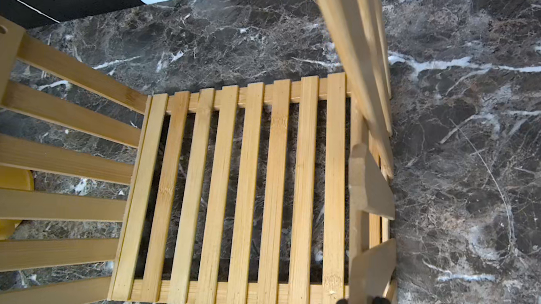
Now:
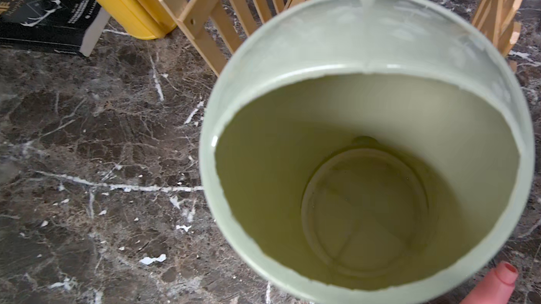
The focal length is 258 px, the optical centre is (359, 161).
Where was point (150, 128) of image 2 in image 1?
out of view
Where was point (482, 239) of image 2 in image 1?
moved
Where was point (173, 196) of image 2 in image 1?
out of view
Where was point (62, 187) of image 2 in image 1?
out of view
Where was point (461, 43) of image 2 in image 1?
moved
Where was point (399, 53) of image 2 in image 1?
moved
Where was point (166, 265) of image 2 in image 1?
out of view
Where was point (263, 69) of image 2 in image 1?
moved
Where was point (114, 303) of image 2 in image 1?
out of view
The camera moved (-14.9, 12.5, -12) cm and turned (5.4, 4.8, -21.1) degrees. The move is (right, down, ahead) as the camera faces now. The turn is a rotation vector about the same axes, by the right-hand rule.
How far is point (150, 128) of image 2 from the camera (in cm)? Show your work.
In image 1: out of view, so can't triangulate
Estimated depth ≈ 36.1 cm
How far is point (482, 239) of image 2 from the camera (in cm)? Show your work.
In image 1: it moved, so can't triangulate
Estimated depth ≈ 7.2 cm
